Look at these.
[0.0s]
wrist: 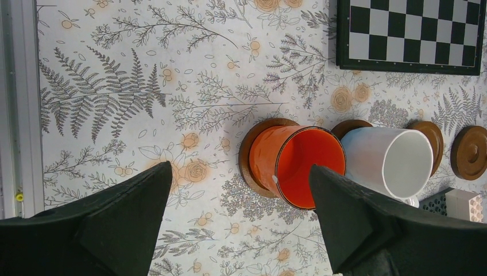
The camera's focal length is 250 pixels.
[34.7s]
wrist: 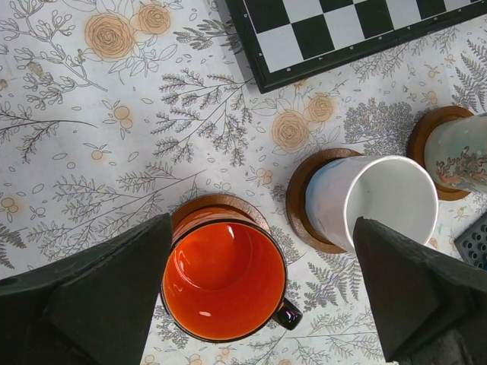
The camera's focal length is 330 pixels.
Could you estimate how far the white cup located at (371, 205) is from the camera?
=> The camera is 0.332 m from the white cup located at (371, 205).
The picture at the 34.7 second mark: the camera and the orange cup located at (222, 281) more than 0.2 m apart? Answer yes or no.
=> yes
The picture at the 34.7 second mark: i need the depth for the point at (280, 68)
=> Depth: 0.300 m.
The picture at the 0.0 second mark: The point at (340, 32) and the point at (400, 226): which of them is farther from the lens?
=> The farther one is the point at (340, 32).
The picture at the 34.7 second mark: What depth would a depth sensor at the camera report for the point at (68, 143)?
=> Around 0.287 m.
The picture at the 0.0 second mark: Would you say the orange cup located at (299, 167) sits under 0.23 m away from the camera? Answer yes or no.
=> no
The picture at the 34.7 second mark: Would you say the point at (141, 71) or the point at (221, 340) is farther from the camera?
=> My answer is the point at (141, 71).
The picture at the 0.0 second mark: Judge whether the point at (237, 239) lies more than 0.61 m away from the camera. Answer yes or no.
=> no
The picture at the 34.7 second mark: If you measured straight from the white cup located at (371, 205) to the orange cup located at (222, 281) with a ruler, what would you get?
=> My estimate is 0.169 m.
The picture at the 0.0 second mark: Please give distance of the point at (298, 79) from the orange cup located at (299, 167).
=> Roughly 0.121 m.
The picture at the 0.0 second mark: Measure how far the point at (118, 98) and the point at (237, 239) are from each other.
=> Around 0.233 m.
